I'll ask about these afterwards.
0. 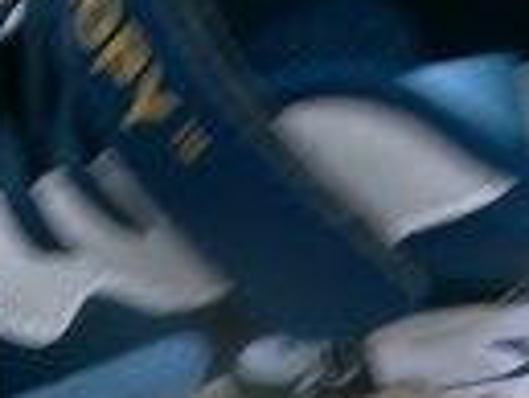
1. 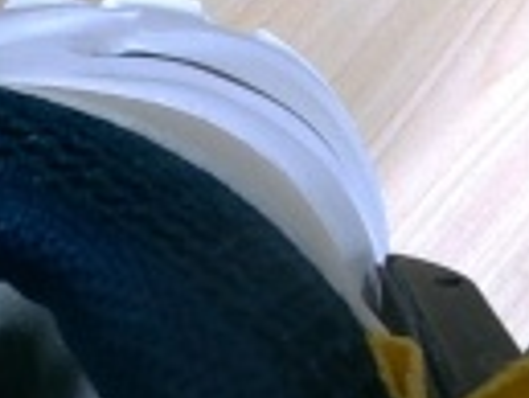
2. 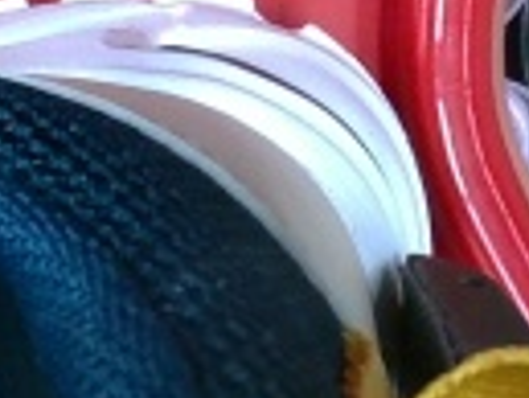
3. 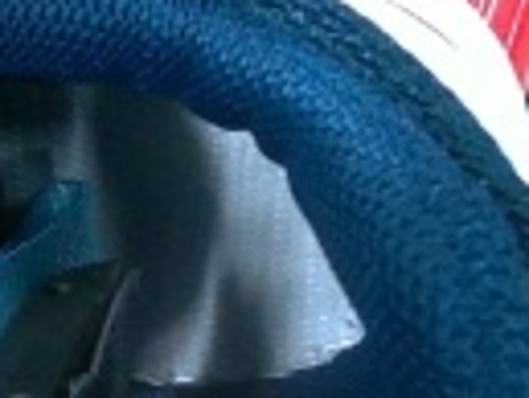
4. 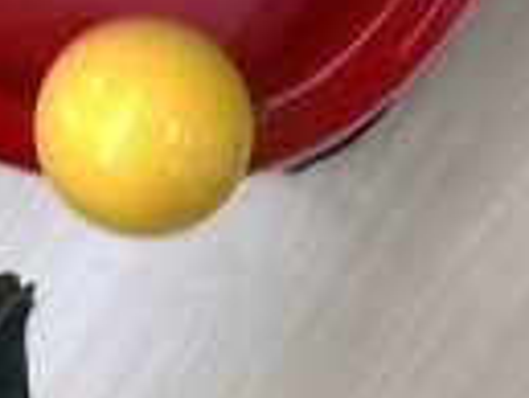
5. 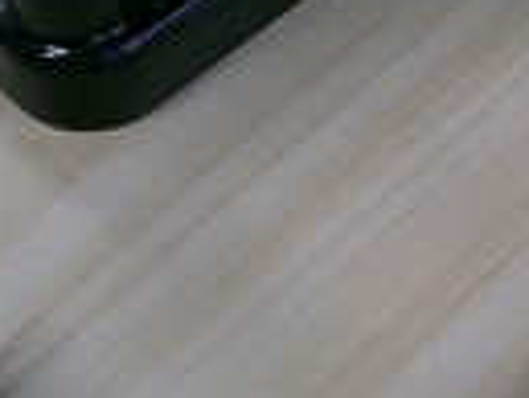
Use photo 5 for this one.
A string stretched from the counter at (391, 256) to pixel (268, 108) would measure 28 mm.
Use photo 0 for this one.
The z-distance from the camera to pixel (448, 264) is 120 mm.
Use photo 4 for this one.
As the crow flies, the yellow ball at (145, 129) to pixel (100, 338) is 378 mm.
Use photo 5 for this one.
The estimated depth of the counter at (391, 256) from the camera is 114 mm.
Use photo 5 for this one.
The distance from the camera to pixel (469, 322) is 109 mm.
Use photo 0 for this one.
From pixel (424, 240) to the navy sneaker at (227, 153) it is 28 mm.
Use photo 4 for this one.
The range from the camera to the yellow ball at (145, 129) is 117 mm.
